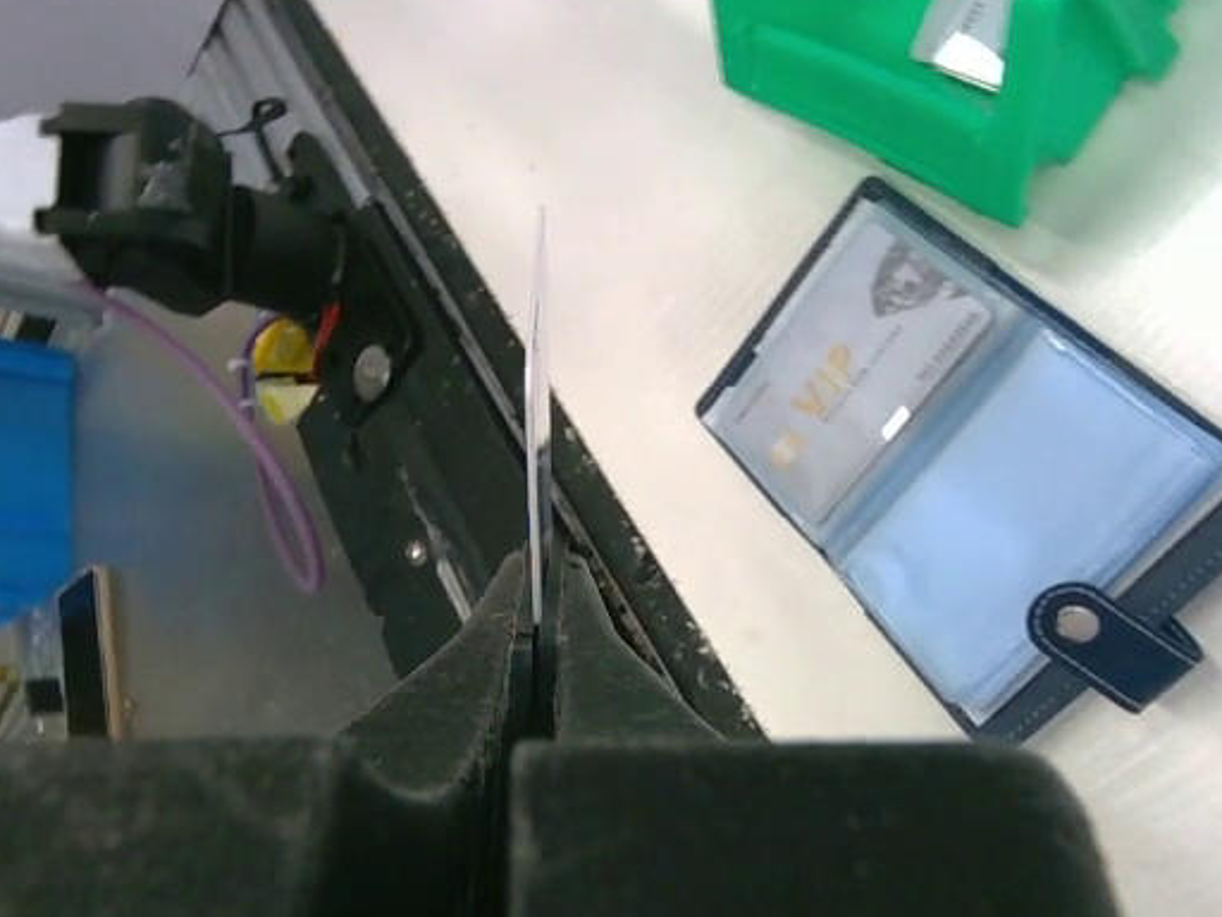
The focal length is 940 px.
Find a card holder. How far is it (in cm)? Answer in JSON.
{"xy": [1017, 502], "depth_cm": 25.9}
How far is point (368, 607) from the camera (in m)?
0.476
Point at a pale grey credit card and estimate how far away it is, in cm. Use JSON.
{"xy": [879, 323], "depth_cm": 29.4}
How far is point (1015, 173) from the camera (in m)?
0.239
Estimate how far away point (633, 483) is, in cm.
37.0
